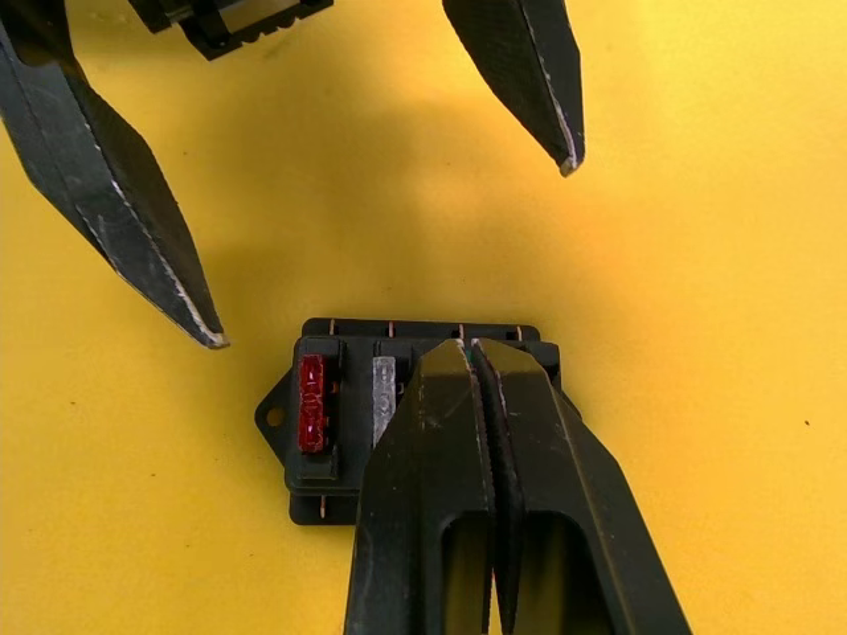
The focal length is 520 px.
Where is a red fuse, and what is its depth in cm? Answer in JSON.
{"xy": [312, 422], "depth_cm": 11.3}
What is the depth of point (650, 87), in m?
0.162
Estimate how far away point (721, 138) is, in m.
0.157
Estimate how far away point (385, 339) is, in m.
0.127
